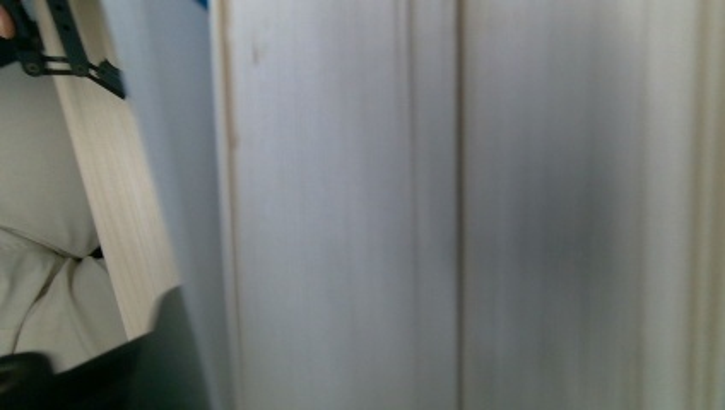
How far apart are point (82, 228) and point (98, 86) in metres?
0.193

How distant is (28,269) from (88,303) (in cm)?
6.4

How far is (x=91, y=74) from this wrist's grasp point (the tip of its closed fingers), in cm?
23.1

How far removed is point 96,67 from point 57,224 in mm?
229

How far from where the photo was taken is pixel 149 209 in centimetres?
27.5

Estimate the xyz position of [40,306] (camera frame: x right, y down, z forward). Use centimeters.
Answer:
(-30.7, 9.6, 35.2)

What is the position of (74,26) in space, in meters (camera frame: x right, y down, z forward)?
(-0.169, -0.106, 0.217)

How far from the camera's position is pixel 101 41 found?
250 millimetres

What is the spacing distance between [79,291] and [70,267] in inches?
1.63

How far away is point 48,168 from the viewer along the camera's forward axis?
0.357 meters

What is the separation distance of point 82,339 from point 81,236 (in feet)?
0.374

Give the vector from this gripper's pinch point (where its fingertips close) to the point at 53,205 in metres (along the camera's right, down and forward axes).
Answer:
(-0.315, -0.008, 0.254)

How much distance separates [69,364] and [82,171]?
187 millimetres

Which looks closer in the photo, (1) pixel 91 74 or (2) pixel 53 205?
(1) pixel 91 74

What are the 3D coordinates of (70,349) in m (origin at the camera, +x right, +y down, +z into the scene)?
(-0.266, 0.132, 0.338)

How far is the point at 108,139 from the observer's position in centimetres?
27.4

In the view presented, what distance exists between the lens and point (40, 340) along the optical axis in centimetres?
33.9

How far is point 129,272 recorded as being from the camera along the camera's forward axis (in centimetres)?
27.6

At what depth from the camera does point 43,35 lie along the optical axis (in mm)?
215

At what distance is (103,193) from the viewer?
275 millimetres

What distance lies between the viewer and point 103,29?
0.249 m
